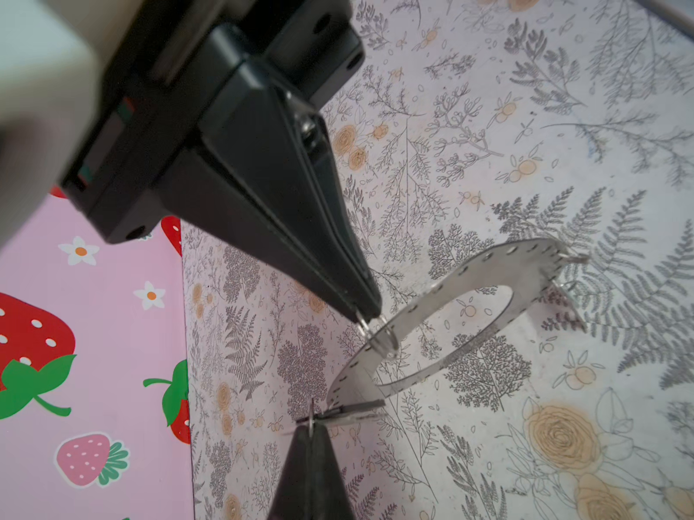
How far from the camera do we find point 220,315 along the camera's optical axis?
1.630ft

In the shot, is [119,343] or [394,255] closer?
[394,255]

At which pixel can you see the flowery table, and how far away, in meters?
(584,134), 0.251 meters

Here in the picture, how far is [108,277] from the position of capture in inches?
20.80

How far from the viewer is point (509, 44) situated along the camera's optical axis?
0.988 ft

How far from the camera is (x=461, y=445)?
0.248 meters

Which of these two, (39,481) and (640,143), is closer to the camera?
(640,143)

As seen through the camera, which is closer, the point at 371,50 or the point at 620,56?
the point at 620,56

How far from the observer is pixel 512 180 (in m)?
0.273

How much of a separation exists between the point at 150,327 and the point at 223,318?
0.627 ft

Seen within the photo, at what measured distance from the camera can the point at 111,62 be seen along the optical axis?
0.230 ft

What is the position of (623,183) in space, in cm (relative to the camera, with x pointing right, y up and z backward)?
(19.1, 5.0, -23.1)

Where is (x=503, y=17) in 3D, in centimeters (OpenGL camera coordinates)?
(14.7, 21.6, -31.0)

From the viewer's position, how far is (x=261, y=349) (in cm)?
41.5

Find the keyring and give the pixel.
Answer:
[494, 265]

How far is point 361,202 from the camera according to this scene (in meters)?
0.363

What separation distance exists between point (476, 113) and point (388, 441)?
0.308 meters

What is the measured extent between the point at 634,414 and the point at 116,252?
0.767 meters

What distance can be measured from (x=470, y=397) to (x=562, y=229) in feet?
0.467
